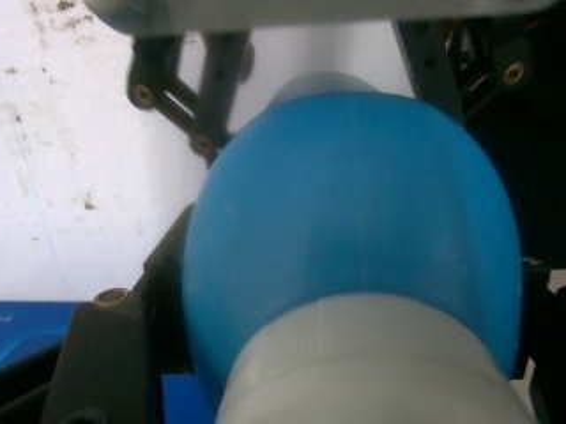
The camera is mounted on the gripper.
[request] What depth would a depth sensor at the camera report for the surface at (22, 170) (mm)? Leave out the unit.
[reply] 283
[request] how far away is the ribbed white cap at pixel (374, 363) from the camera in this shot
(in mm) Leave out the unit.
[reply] 47
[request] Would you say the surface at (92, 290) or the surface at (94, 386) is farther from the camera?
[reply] surface at (92, 290)
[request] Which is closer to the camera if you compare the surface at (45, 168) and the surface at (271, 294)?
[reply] surface at (271, 294)
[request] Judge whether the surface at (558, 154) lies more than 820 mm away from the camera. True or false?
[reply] False
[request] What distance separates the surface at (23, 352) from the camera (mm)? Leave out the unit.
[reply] 260
